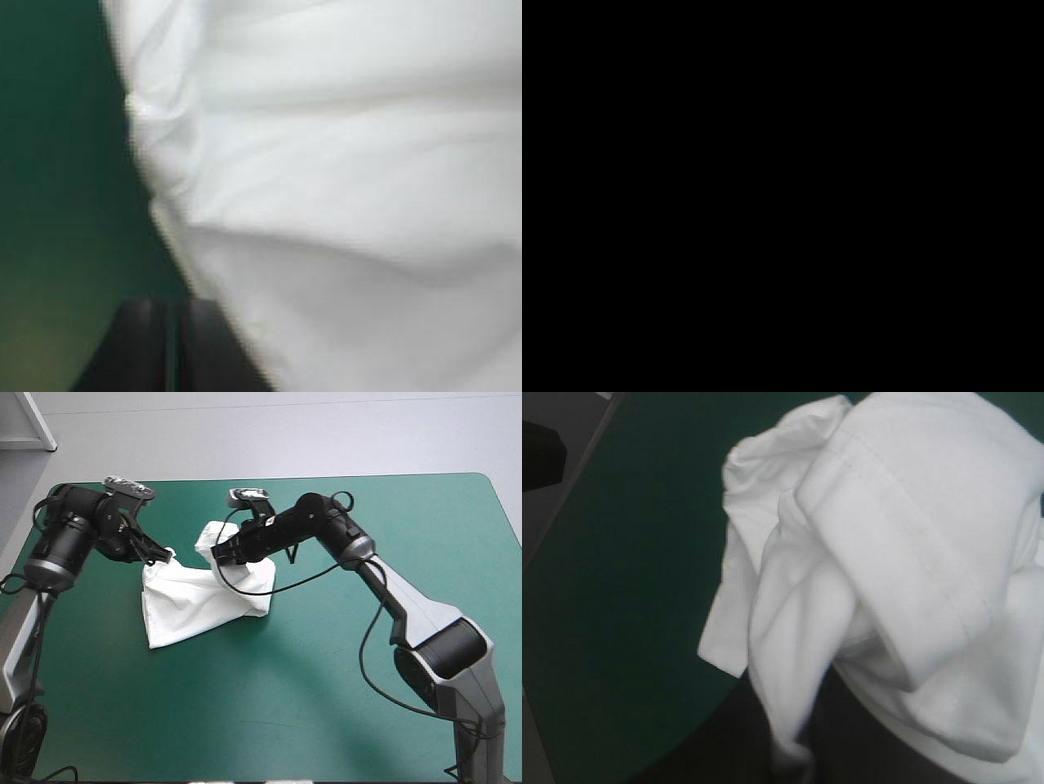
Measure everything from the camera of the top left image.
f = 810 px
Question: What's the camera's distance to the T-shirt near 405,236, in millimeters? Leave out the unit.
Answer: 291

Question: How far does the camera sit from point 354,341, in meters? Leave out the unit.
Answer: 0.302

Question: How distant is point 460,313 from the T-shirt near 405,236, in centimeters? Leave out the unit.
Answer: 3.4

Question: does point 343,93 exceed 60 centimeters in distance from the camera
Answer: no

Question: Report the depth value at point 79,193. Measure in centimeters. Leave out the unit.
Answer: 32.0

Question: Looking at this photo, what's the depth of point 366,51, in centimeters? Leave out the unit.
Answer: 30.0

